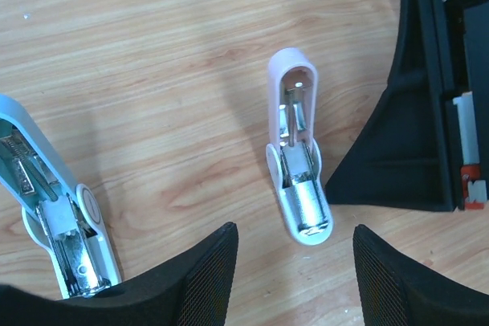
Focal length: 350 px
Question: Quick one: lateral offset from the jaws to the small stapler at column 0, row 136 in inches?
Answer: 4.7 to the left

